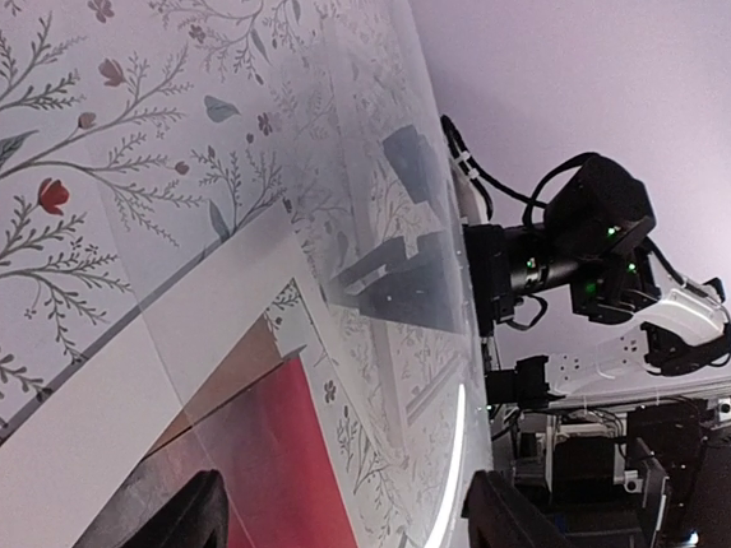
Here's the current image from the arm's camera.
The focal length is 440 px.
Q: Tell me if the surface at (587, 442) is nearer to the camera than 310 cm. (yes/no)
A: Yes.
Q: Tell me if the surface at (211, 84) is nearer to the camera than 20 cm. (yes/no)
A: No.
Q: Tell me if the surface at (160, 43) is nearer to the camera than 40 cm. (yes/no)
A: Yes.
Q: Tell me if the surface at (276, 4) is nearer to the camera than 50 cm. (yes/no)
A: Yes.
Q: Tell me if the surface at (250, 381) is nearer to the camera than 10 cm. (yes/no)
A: No.
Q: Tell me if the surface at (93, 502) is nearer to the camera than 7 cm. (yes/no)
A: No.
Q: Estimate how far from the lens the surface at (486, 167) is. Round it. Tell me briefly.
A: 78 cm, roughly.
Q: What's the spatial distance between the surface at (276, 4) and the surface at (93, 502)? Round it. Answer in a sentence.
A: The distance is about 38 cm.
